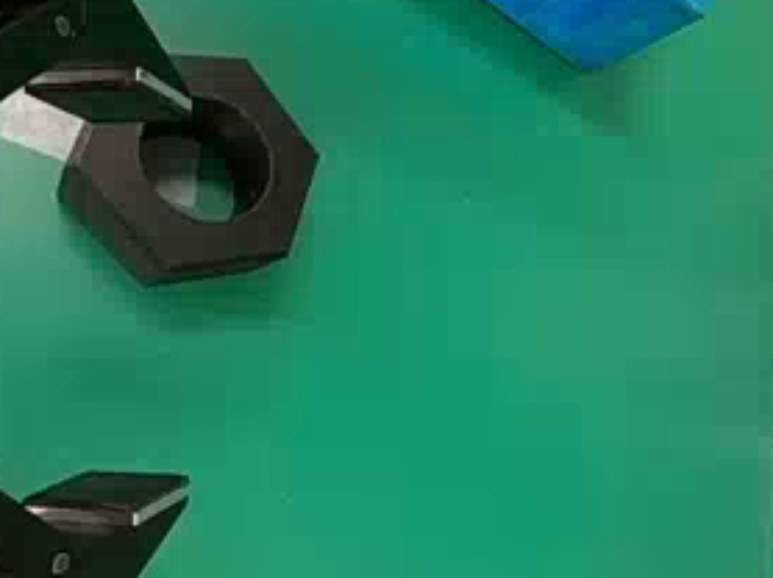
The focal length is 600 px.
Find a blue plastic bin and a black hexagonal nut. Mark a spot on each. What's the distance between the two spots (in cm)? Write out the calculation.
Blue plastic bin: at (599, 6), depth ≈ 38.2 cm
Black hexagonal nut: at (173, 248), depth ≈ 22.7 cm
Gap across the image ≈ 25.9 cm
Depth gap = 38.2 - 22.7 = 15.5 cm
Distance = √(gap across the image² + depth gap²) = √(25.9² + 15.5²) = 30.2 cm
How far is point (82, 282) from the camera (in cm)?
25.0
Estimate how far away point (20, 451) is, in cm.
23.2
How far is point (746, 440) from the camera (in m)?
0.546
